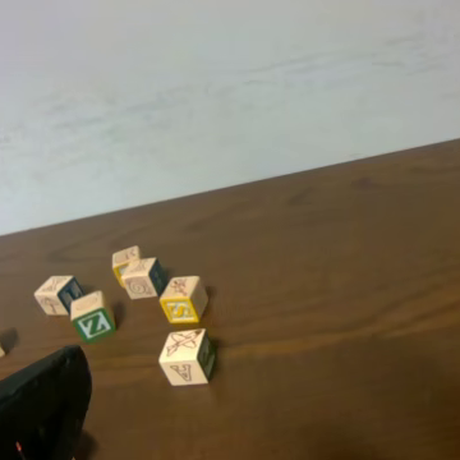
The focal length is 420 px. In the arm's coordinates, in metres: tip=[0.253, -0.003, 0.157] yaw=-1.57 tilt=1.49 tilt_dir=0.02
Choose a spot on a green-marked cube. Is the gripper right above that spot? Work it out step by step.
Green-marked cube: at (92, 317)
Where the gripper would land: below the picture
Error right in the picture ≈ -0.211 m
Error up in the picture ≈ 0.216 m
Picture right, in the arm's axes = (cos(yaw), sin(yaw)) = (cos(-1.57), sin(-1.57)) = (0.001, -1.000)
Picture up, in the arm's axes = (-sin(yaw), cos(yaw)) = (1.000, 0.001)
Move = error right · picture right + error up · picture up = -0.211 · (0.001, -1.000) + 0.216 · (1.000, 0.001) = (0.216, 0.211) m
Goal = tip + move = (0.253, -0.003) + (0.216, 0.211) = (0.469, 0.208) m
Length of the move = √(0.216² + 0.211²) = 0.302 m
Lined up (within 0.02 m)? 0.302 ≥ 0.02, so no
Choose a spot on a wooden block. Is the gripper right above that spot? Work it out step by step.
Wooden block: at (183, 299)
Where the gripper would land: below the picture
Error right in the picture ≈ -0.127 m
Error up in the picture ≈ 0.222 m
Picture right, in the arm's axes = (cos(yaw), sin(yaw)) = (cos(-1.57), sin(-1.57)) = (0.001, -1.000)
Picture up, in the arm's axes = (-sin(yaw), cos(yaw)) = (1.000, 0.001)
Move = error right · picture right + error up · picture up = -0.127 · (0.001, -1.000) + 0.222 · (1.000, 0.001) = (0.222, 0.127) m
Goal = tip + move = (0.253, -0.003) + (0.222, 0.127) = (0.475, 0.124) m
Length of the move = √(0.222² + 0.127²) = 0.256 m
Lined up (within 0.02 m)? 0.256 ≥ 0.02, so no
